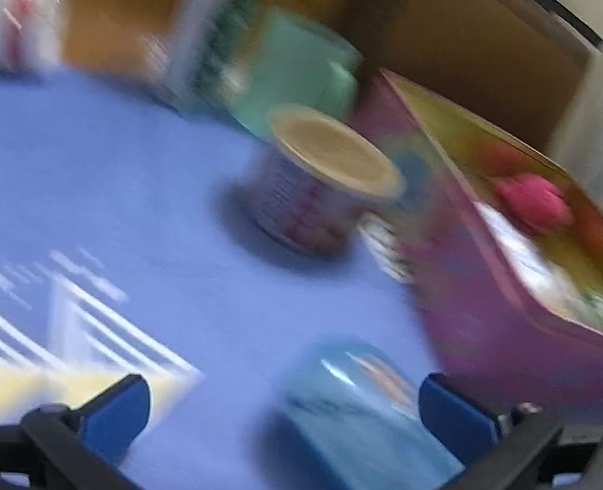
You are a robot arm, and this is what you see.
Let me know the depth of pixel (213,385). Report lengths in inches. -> Around 6.8 in.
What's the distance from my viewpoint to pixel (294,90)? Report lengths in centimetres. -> Approximately 34.8 cm.
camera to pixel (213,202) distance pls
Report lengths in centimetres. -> Roughly 26.6 cm.
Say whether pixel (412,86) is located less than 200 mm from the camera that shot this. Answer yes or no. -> no
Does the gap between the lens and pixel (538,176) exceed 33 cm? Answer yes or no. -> yes
